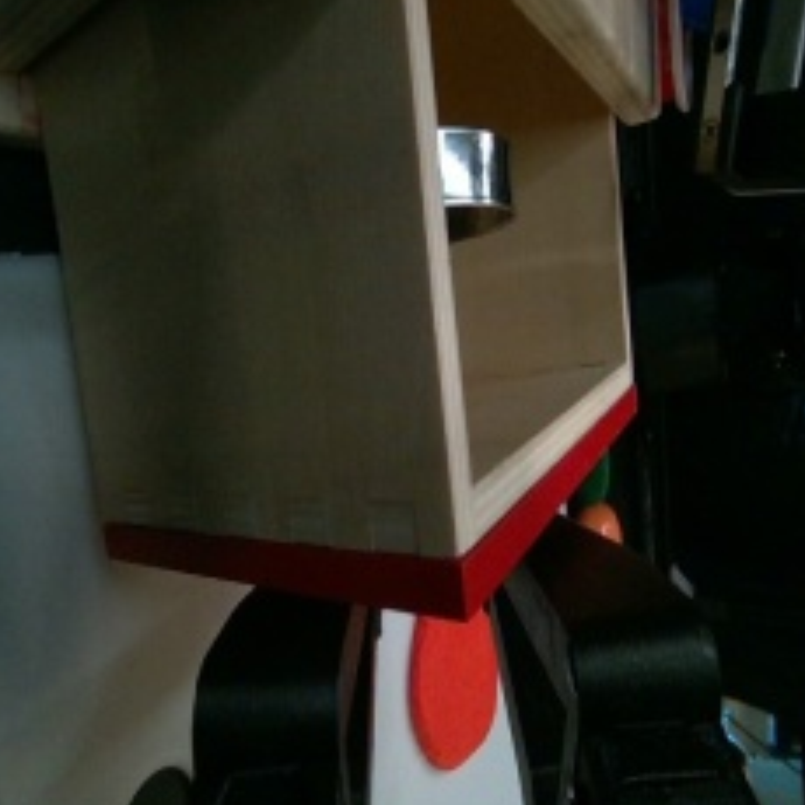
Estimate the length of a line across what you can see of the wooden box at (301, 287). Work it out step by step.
Real size: about 12.3 cm
Opposite edges: (71, 305), (619, 263)
Size in the image = sqrt((619 - 71)^2 + (305 - 263)^2) = 550 px
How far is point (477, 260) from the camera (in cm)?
15.5
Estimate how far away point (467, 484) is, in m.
0.071
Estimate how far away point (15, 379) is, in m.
0.097
